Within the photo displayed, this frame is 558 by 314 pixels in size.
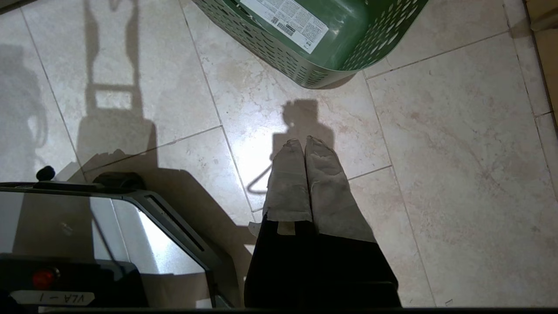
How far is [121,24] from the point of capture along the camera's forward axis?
2.215ft

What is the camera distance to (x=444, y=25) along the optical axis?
66.0 centimetres

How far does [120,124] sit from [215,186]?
275mm

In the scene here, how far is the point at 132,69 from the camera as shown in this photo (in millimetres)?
678

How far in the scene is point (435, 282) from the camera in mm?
690

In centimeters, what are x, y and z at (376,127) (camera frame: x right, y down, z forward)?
(24.1, -6.9, 67.5)

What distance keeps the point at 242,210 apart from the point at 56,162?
47.0 centimetres

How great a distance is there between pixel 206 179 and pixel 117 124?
25.2 cm

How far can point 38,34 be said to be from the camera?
2.225ft

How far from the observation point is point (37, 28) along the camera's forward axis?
67.8cm

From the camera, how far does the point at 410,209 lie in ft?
2.222

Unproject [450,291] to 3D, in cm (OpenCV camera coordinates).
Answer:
(43.9, 34.0, 69.2)

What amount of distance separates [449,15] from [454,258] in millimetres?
589

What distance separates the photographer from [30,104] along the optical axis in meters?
0.683

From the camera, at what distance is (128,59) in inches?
26.68

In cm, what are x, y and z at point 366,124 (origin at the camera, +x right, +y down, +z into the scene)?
(21.7, -7.5, 67.4)

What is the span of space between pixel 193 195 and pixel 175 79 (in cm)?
28.2

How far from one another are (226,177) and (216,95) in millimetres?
199
